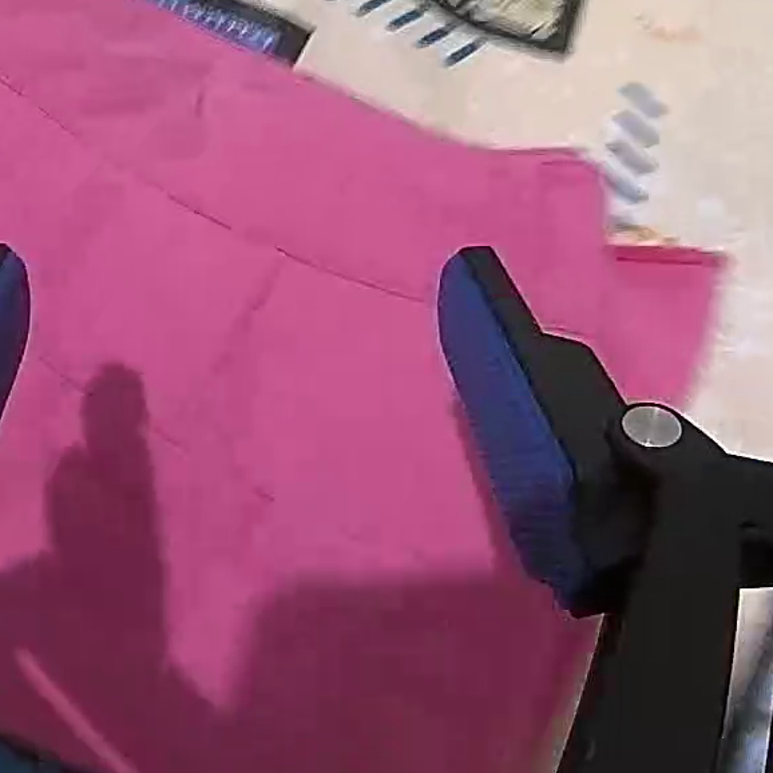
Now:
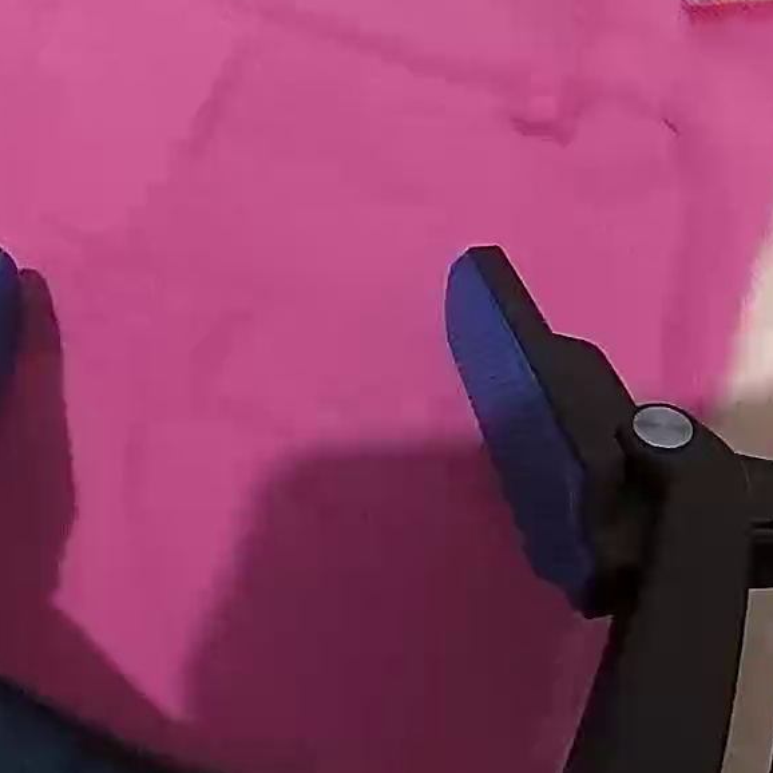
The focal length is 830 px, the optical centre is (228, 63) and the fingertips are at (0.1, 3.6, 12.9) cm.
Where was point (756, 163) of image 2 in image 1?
[658, 385]
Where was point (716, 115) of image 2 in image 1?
[631, 340]
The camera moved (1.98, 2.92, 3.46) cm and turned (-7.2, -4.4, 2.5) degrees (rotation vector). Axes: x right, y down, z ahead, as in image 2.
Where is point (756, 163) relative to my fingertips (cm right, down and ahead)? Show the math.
Same point in image 1: (658, 385)
Lens distortion: too large to triangulate
Depth by eye: about 11.7 cm
Right of the camera: about 8.8 cm
Down from the camera: about 1.7 cm
Offset = (right, down, depth) - fingertips = (8.8, 1.7, 11.7) - (0.1, 3.6, 12.9) = (8.7, -1.9, -1.2) cm
Between the fingers? no
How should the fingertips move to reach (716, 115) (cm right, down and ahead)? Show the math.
Same point in image 1: (631, 340)
Lens distortion: too large to triangulate
Depth by eye: about 12.2 cm
Right of the camera: about 8.2 cm
Down from the camera: about 0.9 cm
Offset = (right, down, depth) - fingertips = (8.2, 0.9, 12.2) - (0.1, 3.6, 12.9) = (8.1, -2.7, -0.7) cm
Between the fingers? no
